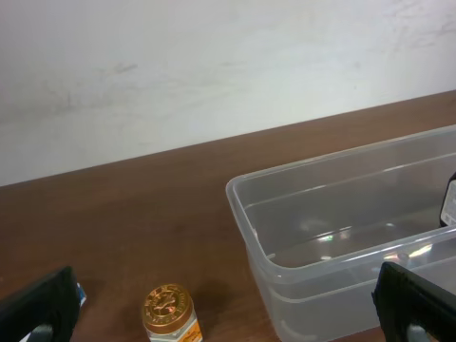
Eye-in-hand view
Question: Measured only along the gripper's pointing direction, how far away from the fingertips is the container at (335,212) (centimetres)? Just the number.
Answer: 21.5

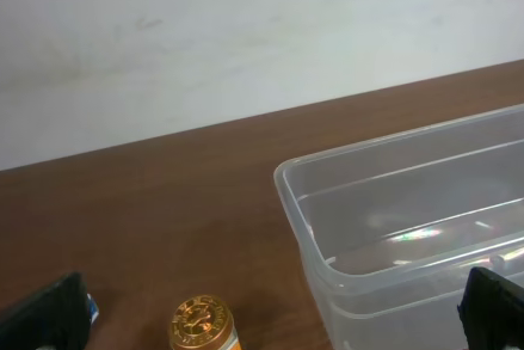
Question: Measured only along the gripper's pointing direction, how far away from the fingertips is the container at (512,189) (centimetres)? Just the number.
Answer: 23.6

